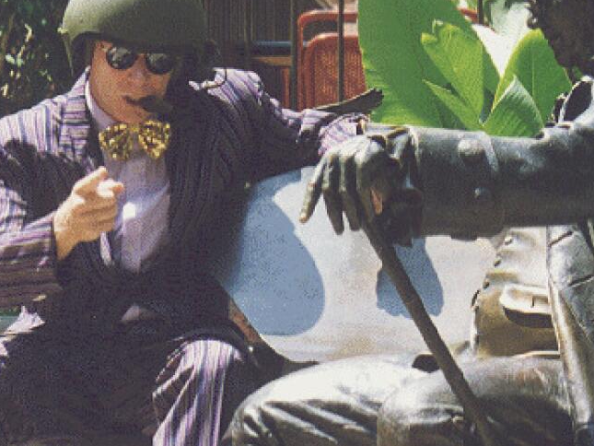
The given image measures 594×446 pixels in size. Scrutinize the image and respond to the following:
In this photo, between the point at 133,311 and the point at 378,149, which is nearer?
the point at 378,149

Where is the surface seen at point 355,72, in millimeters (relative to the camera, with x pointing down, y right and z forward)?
(-478, 185, 5446)

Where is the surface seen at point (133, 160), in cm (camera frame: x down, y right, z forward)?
(-13, -34, 357)

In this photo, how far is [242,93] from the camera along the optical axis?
144 inches

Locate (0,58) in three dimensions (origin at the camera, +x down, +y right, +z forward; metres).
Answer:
(-0.60, -1.09, 6.34)

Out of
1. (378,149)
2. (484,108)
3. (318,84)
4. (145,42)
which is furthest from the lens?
(318,84)

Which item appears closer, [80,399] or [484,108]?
[80,399]

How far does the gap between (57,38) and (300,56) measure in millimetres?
1111

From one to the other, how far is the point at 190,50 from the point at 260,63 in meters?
2.19

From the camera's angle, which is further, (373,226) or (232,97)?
(232,97)

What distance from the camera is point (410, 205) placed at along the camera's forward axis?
8.31 feet

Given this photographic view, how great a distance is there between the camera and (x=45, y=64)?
647cm

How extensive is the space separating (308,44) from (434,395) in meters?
2.99

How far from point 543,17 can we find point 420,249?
0.88 metres

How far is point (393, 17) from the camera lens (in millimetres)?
4166

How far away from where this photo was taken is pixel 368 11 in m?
4.17

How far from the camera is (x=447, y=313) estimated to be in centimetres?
358

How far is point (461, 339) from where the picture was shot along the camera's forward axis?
11.6 ft

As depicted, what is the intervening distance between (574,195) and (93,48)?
4.37 ft

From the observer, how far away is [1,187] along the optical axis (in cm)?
353

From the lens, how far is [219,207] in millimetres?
3613

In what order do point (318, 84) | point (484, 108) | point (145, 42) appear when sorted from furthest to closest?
1. point (318, 84)
2. point (484, 108)
3. point (145, 42)

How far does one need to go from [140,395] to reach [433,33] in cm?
119
